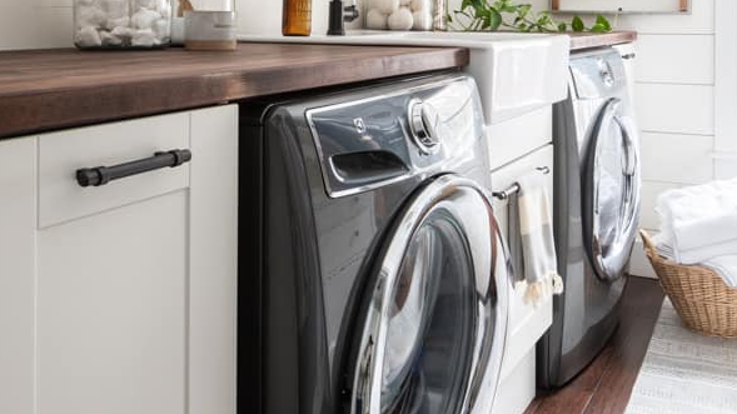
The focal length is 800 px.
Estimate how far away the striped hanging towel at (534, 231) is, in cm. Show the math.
Endpoints: (526, 177), (544, 298)
Actual size ≈ 29.1 cm
Size in the image = √((544 - 526)² + (298 - 177)²) = 122 px
Depth = focal length · actual size / size in the image = 800 · 29.1 / 122 = 190.8 cm
